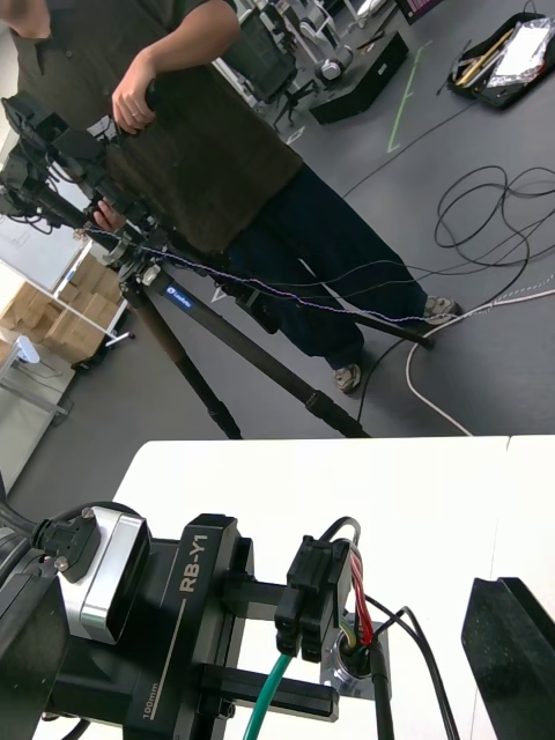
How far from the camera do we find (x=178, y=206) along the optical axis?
4.144 feet

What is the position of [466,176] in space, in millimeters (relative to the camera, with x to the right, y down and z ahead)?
(930, -928, 2145)

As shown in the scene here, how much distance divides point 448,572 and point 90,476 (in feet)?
11.10

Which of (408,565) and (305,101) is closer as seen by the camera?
(408,565)

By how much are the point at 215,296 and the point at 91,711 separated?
3591 mm

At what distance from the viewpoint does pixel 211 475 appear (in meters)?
0.85

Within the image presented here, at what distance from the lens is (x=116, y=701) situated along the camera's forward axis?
0.20 meters

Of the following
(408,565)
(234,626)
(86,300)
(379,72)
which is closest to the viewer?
(234,626)

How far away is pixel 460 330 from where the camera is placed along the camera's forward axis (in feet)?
5.44

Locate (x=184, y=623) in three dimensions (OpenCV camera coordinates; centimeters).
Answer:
(-4.0, 11.7, 20.9)

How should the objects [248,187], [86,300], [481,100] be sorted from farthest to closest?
[86,300]
[481,100]
[248,187]

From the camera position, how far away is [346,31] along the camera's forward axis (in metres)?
4.20

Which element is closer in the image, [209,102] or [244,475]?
[244,475]

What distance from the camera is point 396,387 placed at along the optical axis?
1722mm

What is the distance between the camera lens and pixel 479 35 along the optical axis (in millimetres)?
2854

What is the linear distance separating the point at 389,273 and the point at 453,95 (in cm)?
184.3

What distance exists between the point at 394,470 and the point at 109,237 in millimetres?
686

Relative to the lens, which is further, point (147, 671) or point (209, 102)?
point (209, 102)

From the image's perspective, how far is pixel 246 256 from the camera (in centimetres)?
138.8

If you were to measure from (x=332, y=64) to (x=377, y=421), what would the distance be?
10.577 ft

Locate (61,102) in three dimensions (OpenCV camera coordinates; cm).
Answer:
(-53.3, -68.6, 114.5)

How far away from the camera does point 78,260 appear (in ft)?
15.33

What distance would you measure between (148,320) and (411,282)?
3.313 feet
